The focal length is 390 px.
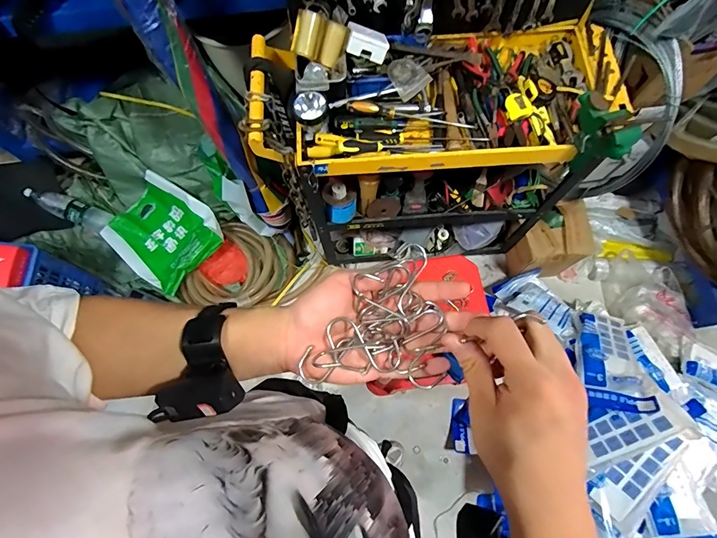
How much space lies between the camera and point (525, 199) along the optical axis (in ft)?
3.964

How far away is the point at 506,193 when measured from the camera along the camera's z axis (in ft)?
3.953

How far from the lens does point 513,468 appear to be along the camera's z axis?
0.806 feet

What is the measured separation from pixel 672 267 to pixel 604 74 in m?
1.091

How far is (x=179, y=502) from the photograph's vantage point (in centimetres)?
22.4

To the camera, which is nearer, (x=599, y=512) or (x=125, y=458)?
(x=125, y=458)

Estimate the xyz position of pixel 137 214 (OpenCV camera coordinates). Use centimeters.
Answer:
(-90.4, -22.2, 158.8)

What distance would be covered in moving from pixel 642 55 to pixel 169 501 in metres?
1.499

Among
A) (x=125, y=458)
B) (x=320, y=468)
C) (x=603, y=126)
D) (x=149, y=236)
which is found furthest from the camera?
(x=149, y=236)

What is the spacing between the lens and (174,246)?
1564 mm

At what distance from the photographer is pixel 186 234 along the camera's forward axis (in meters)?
1.538

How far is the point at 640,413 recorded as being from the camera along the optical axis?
3.561ft

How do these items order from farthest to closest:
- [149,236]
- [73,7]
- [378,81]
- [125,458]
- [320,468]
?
[149,236], [73,7], [378,81], [320,468], [125,458]

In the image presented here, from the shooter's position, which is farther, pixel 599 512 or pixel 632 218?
pixel 632 218

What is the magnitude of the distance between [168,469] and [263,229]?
137.1 centimetres

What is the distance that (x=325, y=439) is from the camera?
0.416 metres

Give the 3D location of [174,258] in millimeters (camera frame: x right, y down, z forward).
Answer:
(-734, -43, 1545)

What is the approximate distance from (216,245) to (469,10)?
3.672 ft

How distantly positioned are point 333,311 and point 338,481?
0.537 feet

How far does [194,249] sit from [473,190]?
1031 mm

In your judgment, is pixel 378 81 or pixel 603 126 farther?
pixel 378 81

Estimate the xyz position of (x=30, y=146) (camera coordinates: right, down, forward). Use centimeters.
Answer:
(-129.7, -48.5, 153.7)

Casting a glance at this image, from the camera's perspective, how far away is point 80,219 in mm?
1543
